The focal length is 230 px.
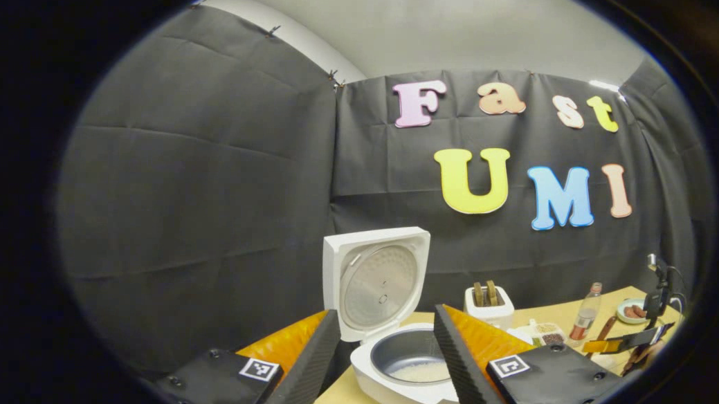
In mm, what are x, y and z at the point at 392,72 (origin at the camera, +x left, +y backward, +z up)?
(-446, -2878, 2292)

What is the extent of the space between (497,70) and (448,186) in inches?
37.47

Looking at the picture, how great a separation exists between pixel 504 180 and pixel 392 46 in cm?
268.8

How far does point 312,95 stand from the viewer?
1149 mm

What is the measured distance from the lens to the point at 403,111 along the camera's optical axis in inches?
45.62

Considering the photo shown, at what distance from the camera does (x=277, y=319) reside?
29.89 inches

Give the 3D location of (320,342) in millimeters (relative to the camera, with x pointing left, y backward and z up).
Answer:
(25, -101, -89)

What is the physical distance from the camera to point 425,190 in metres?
1.020

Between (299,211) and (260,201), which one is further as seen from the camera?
(299,211)

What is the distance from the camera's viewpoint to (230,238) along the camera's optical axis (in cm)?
65.8

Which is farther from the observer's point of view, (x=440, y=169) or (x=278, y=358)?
(x=440, y=169)

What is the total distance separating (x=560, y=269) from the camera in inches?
26.69

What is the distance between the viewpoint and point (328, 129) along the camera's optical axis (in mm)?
1253

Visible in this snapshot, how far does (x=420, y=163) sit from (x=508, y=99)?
2.230ft

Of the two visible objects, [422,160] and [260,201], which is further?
[422,160]

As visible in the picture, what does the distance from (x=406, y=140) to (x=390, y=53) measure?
2389 mm

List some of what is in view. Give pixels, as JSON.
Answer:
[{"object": "white rice cooker", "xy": [412, 394]}]

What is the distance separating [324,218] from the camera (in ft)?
3.720
